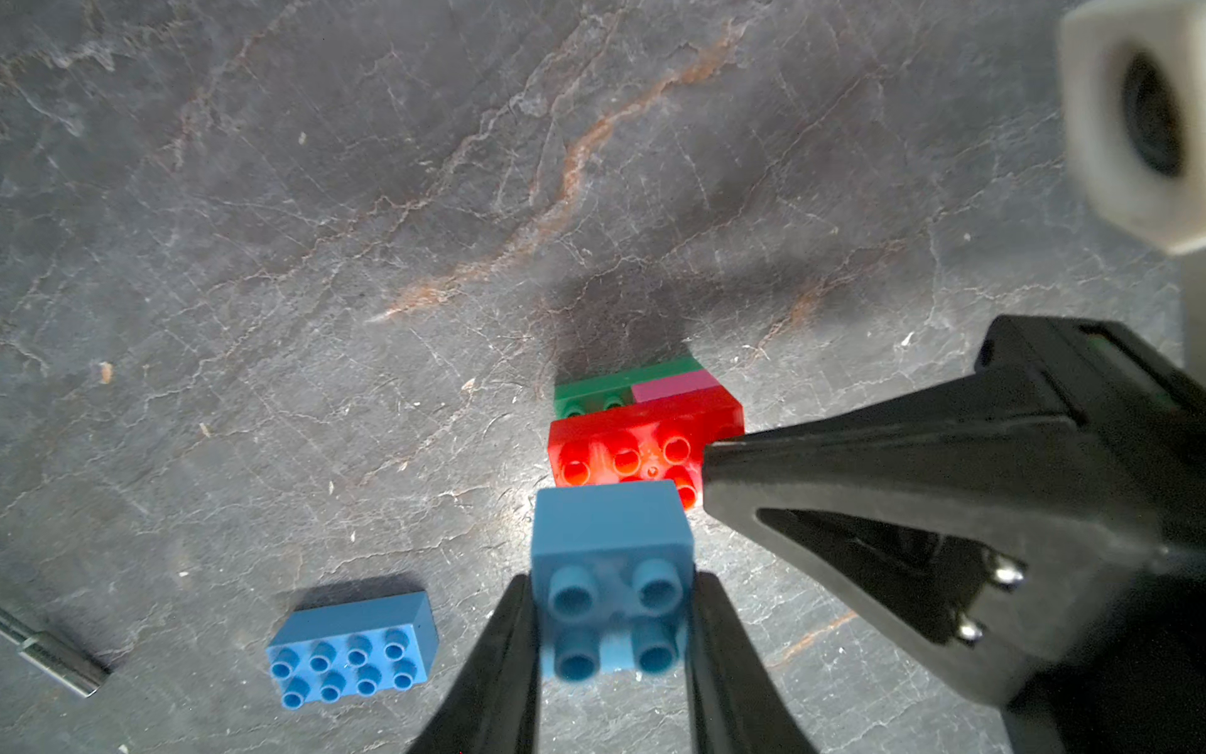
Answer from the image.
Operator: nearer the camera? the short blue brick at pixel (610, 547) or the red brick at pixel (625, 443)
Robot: The short blue brick.
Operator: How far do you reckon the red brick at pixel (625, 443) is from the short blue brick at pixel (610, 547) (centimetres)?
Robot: 5.6 cm.
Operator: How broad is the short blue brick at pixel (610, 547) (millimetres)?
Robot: 32 mm.
